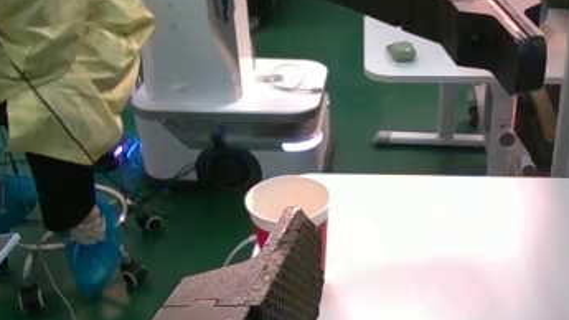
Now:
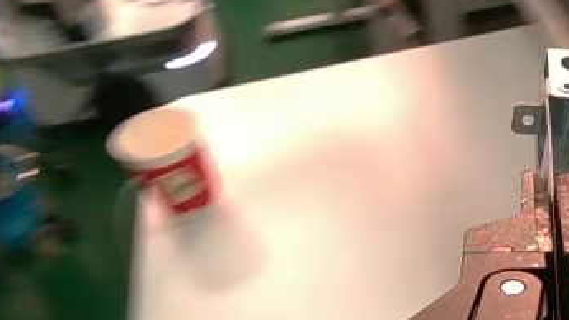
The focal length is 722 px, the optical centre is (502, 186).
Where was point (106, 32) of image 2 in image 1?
[235, 104]
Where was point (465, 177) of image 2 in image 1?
out of view
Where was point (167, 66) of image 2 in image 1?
[282, 147]
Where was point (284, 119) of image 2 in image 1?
[401, 217]
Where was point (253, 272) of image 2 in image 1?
out of view
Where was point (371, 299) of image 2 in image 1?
out of view
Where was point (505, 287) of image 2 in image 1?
moved
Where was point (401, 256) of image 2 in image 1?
out of view
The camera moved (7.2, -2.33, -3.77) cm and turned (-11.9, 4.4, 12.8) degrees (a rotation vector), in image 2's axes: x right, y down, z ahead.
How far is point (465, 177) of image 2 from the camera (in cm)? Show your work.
Same point in image 1: out of view, so can't triangulate
Depth ≈ 78.7 cm
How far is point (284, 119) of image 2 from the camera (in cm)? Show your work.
Same point in image 1: (401, 217)
Lens distortion: small
With the camera's turn undone = (401, 217) rotated by (11.9, -4.4, -12.8) degrees = (335, 95)
Disparity in x = 335 - 284 = 51 px
Pixels from centre = 335 - 502 = -167 px
Depth = (focal length × move right - pixels from centre × move ahead) / disparity = (722 × 7.2 - (-167) × (-3.77)) / 51 = (5198.4 - 629.59) / 51 = 4568.81 / 51 = 89.6 cm
